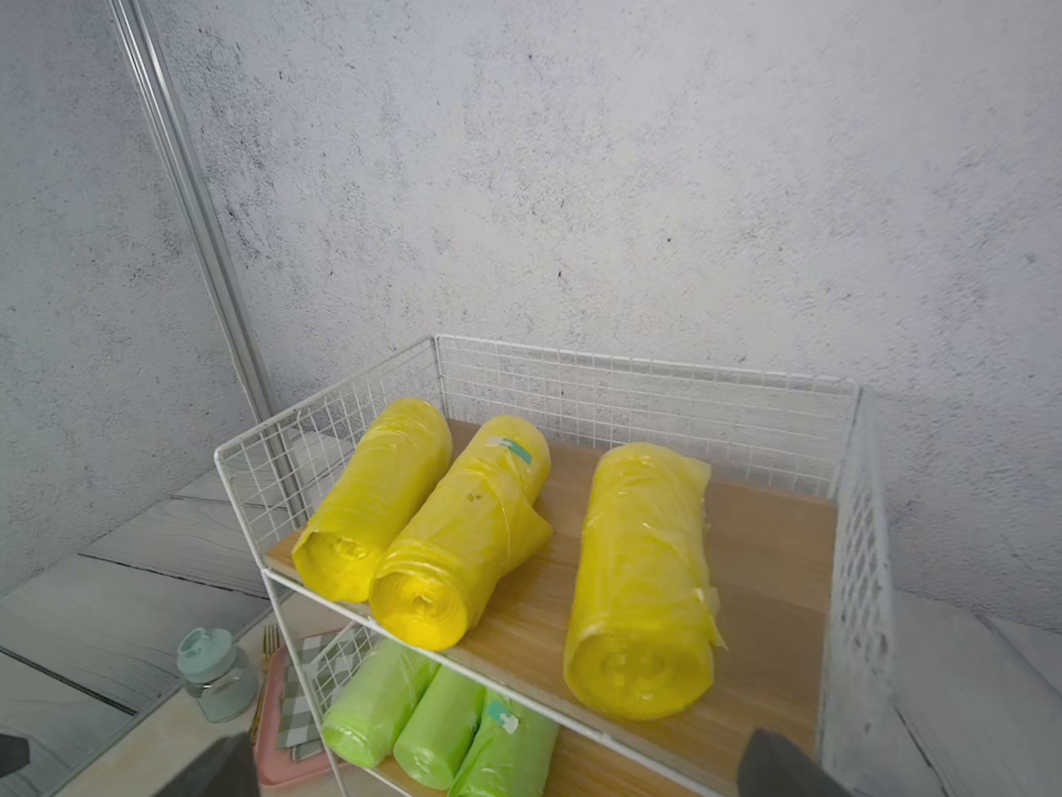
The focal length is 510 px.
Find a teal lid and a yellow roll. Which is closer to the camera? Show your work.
Teal lid: at (206, 649), depth: about 65.4 cm
Yellow roll: at (475, 532), depth: about 23.9 cm
Depths: 23.9 < 65.4
Answer: yellow roll
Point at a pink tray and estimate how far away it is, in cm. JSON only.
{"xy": [282, 773], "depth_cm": 61.1}
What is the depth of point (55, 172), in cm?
57.1
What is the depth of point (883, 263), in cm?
35.8
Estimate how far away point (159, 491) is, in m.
0.728
